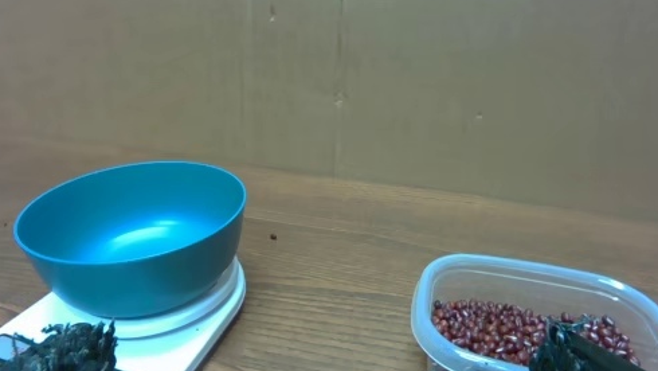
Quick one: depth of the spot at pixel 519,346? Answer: Approx. 28.8 cm
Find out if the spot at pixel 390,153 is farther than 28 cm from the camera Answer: Yes
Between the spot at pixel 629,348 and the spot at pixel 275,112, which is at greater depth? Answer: The spot at pixel 275,112
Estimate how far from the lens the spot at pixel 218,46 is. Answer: Approx. 63.0 cm
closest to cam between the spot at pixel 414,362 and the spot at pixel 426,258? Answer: The spot at pixel 414,362
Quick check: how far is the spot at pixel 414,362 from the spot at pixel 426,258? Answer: Approx. 14.7 cm
